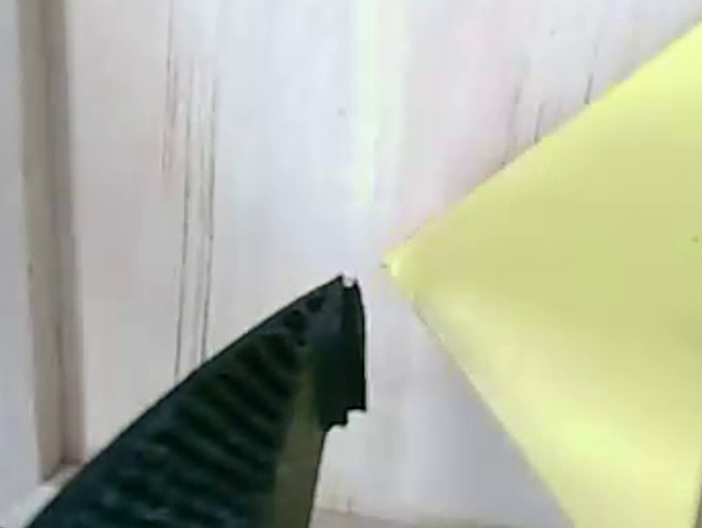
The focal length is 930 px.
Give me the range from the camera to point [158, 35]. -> 148mm
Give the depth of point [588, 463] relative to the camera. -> 143mm
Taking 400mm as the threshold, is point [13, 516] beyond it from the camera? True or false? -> False
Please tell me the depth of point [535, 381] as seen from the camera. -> 141mm
